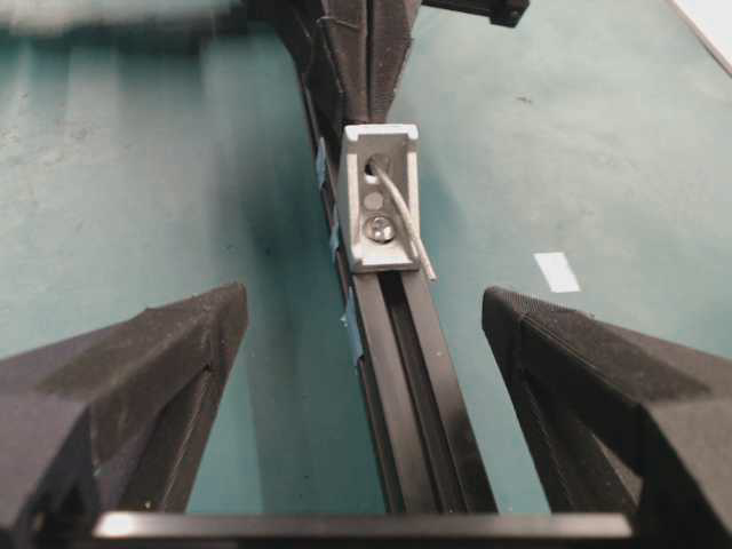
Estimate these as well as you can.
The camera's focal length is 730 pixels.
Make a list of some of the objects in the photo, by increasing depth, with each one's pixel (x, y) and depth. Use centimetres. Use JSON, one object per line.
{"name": "silver metal bracket", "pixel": [375, 235], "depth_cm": 19.4}
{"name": "white tape piece", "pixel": [556, 269], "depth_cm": 24.6}

